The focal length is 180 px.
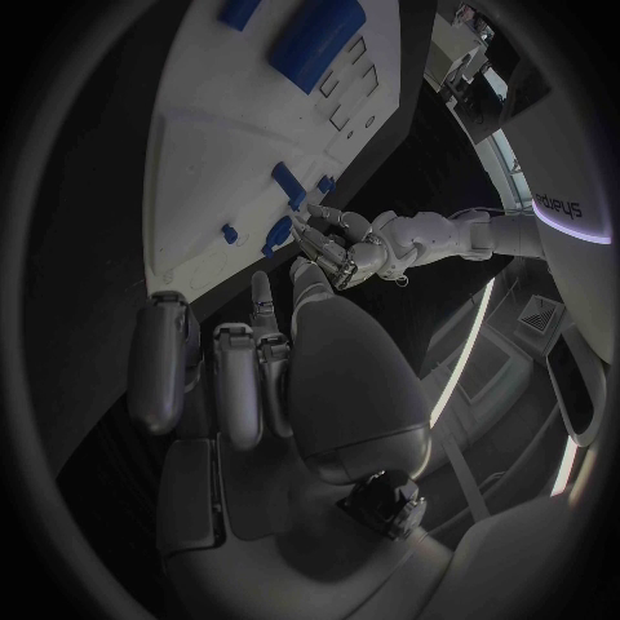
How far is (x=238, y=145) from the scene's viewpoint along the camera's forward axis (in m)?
0.095

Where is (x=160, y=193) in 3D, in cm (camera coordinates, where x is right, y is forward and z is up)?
(-8.4, 7.1, 5.4)

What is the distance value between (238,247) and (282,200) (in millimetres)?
83

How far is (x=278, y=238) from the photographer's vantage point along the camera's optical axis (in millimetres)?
306

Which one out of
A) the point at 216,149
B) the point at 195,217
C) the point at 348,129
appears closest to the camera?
the point at 216,149

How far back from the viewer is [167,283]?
0.488ft

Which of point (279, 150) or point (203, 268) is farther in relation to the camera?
point (203, 268)

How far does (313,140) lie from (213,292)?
0.248 metres

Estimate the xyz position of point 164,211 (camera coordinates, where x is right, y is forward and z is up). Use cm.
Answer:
(-9.0, 8.2, 5.0)

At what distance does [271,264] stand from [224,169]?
374 millimetres

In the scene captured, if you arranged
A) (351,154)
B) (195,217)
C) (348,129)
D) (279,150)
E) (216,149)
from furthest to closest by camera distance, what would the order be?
(351,154), (348,129), (279,150), (195,217), (216,149)

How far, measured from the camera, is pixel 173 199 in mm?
83

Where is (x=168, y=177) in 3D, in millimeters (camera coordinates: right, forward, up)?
(-78, 69, 60)

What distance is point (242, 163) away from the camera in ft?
0.366

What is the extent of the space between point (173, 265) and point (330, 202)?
430mm

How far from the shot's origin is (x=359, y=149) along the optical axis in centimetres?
29.1

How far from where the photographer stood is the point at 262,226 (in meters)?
0.242

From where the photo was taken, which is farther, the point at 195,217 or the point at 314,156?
the point at 314,156

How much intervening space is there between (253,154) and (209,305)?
0.261 metres

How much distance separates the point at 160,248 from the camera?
0.324 feet

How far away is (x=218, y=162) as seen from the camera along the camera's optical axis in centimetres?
9.3

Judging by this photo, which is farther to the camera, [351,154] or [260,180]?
[351,154]

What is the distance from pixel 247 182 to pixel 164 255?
0.085m
